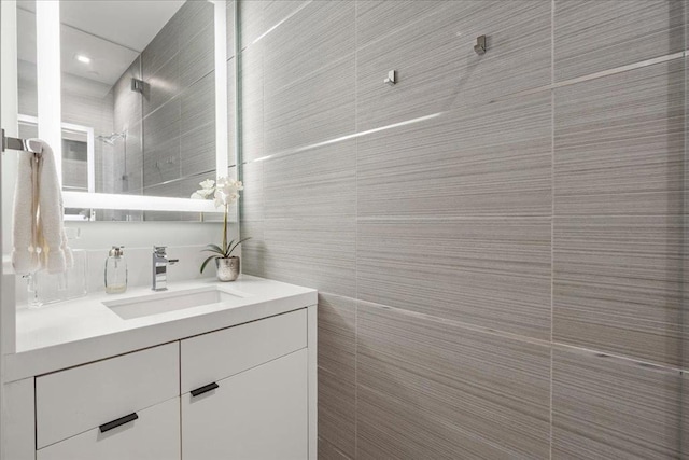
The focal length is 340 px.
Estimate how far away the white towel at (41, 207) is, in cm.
78.7
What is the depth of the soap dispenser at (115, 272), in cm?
121.1
